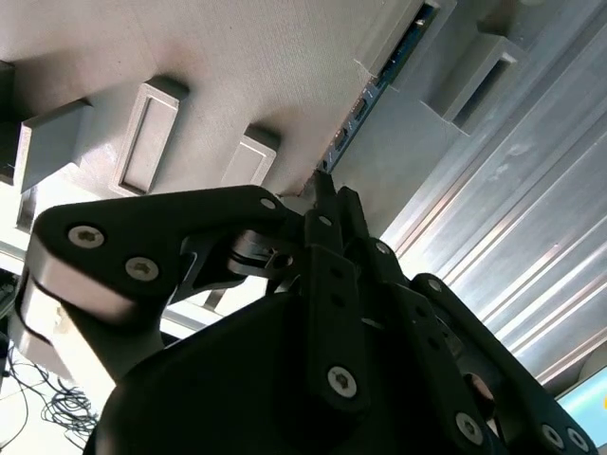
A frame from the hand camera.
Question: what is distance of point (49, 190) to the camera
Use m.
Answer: ~0.207 m.

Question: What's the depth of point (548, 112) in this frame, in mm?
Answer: ~176 mm.

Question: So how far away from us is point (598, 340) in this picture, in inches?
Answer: ~9.8 in.

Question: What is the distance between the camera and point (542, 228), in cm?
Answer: ~20.9 cm.

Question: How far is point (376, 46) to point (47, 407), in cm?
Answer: ~188.8 cm.

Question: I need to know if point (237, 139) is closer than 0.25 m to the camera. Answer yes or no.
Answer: Yes.

